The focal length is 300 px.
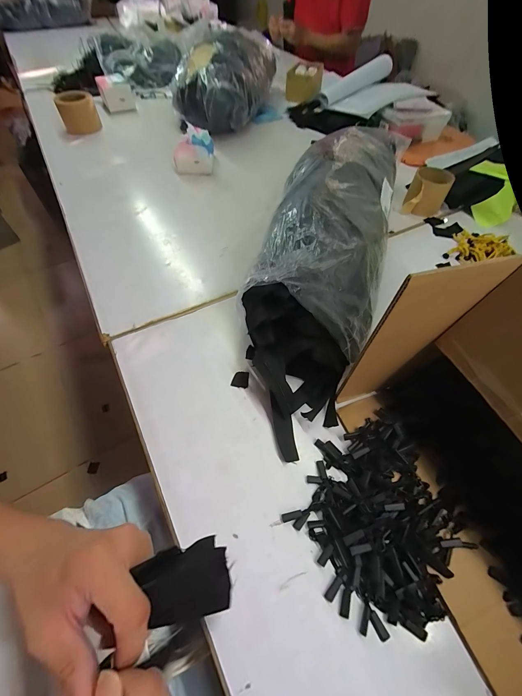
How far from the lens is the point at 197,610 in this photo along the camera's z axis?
0.166m

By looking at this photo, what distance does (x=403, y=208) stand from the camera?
0.707m

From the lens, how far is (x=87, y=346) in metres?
1.392

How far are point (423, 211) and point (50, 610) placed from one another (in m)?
0.878

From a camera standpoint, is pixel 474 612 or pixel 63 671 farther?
pixel 474 612

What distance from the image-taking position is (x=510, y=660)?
289mm

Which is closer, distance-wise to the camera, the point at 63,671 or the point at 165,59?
the point at 63,671

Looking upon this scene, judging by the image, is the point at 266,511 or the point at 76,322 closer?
the point at 266,511

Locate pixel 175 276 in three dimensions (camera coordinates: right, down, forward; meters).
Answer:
(-0.163, -0.137, 0.567)

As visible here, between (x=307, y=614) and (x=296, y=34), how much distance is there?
222.2 cm

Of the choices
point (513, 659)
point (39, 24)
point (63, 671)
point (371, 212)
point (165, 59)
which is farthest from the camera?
point (39, 24)

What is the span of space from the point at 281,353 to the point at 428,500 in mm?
259

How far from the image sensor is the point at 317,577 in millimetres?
322

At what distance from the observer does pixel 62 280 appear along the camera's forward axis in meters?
1.727

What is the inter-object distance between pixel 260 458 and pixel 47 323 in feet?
5.785

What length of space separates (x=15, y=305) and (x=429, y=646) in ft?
6.910

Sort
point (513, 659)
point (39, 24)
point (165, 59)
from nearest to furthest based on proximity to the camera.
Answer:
point (513, 659) < point (165, 59) < point (39, 24)

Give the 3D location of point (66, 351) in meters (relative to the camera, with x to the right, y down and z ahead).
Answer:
(-0.916, 0.016, 1.394)

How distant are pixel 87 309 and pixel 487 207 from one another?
1784mm

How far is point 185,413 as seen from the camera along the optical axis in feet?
1.369

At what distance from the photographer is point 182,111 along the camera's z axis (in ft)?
2.953

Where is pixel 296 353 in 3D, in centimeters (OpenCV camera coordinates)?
(5.2, 0.8, 43.8)

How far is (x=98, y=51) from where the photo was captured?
105.5 centimetres
